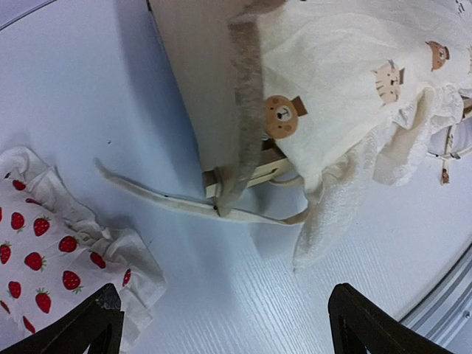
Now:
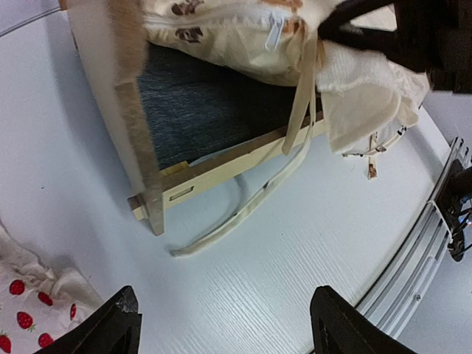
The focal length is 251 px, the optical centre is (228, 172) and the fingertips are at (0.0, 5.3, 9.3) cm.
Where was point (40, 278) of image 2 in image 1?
[94, 237]
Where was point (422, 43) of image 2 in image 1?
out of view
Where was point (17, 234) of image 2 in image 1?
[74, 187]
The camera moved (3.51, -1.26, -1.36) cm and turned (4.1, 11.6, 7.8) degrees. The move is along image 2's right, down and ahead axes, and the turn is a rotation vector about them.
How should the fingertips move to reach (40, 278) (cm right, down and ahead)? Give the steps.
Match in image 1: (94, 237)
Lens distortion: too large to triangulate
Estimated depth ~ 18.8 cm
Right of the camera ~ -19.0 cm
Down from the camera ~ 10.6 cm
Offset = (right, down, depth) - fingertips = (-19.0, 10.6, 18.8) - (0.0, 5.3, 9.3) = (-19.0, 5.3, 9.5) cm
Is that point where the fingertips would close? no
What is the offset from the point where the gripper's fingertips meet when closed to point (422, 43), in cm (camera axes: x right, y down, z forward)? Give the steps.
Match in image 1: out of view, so can't triangulate
Estimated depth ~ 10.6 cm
Right of the camera ~ 11.7 cm
Down from the camera ~ -7.8 cm
Offset = (right, down, depth) - fingertips = (11.7, -7.8, 10.6) - (0.0, 5.3, 9.3) = (11.7, -13.1, 1.3) cm
Is that point where the fingertips would close? no
